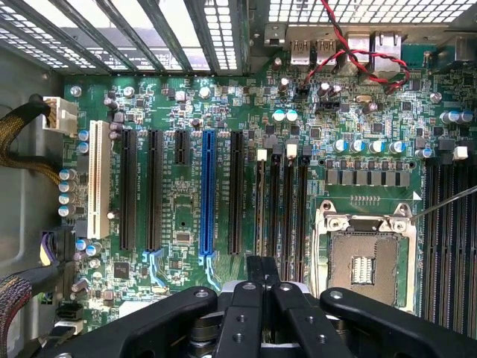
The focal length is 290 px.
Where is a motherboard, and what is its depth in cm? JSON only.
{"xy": [196, 174], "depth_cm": 22.3}
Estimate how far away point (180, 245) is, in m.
0.223
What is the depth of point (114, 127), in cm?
21.3
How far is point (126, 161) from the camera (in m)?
0.215
